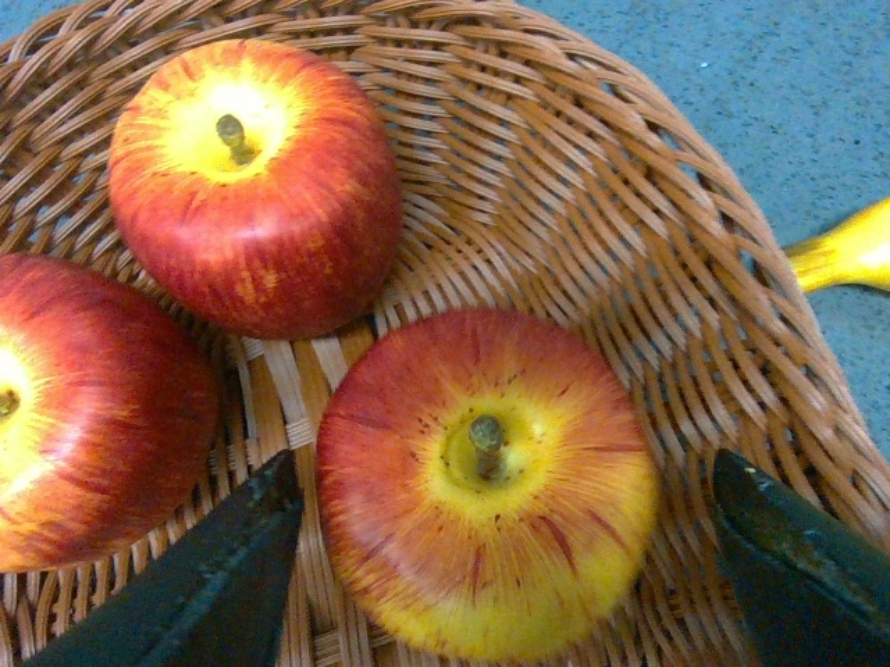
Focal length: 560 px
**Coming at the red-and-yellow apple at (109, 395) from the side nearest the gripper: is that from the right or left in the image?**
right

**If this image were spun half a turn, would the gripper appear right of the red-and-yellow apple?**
no

